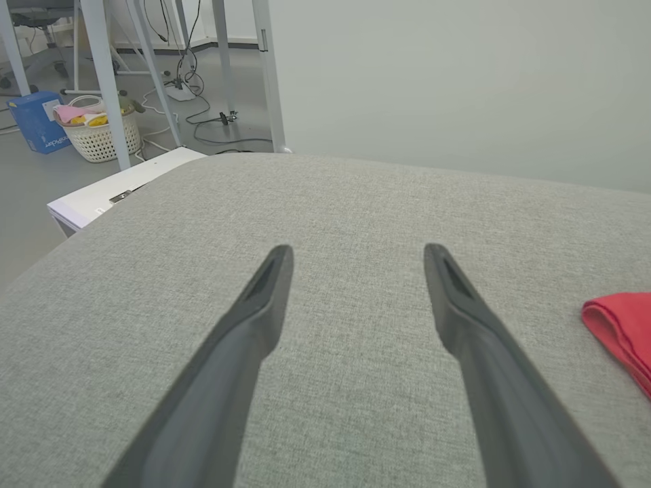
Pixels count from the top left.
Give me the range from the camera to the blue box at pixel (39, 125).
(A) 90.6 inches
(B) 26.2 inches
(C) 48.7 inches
(C) 48.7 inches
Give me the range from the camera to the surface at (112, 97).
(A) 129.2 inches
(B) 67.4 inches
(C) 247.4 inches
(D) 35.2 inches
(D) 35.2 inches
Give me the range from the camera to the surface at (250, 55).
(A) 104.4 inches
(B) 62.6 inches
(A) 104.4 inches
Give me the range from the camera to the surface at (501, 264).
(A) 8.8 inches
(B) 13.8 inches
(A) 8.8 inches
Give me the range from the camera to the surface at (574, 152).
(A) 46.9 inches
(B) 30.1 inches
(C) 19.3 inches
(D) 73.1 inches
(C) 19.3 inches
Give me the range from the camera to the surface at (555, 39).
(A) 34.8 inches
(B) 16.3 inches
(B) 16.3 inches
